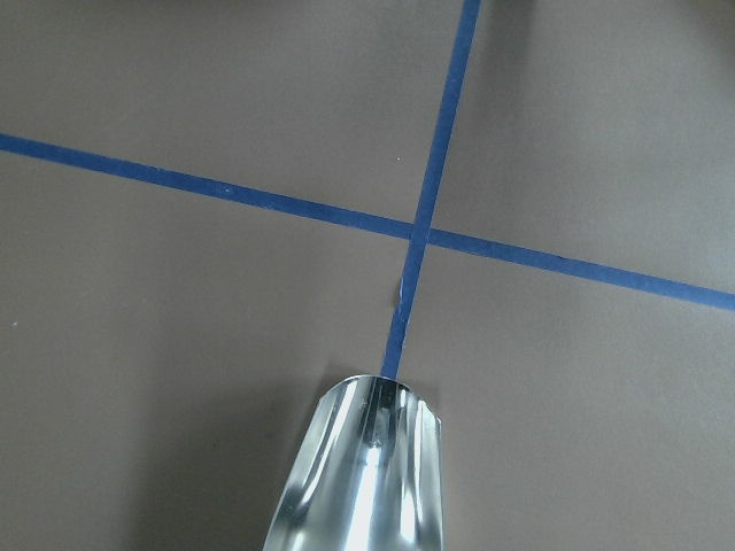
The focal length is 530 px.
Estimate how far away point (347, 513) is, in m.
0.295
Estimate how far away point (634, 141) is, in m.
0.325
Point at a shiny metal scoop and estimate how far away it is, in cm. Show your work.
Location: (363, 487)
Edge pixels: (294, 463), (439, 463)
Size in pixels = 439 − 294 = 145 px
Real size ≈ 8.4 cm
Distance from the camera = focal length × real size / size in pixels = 530 × 8.4 / 145 = 30.7 cm
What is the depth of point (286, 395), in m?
0.320
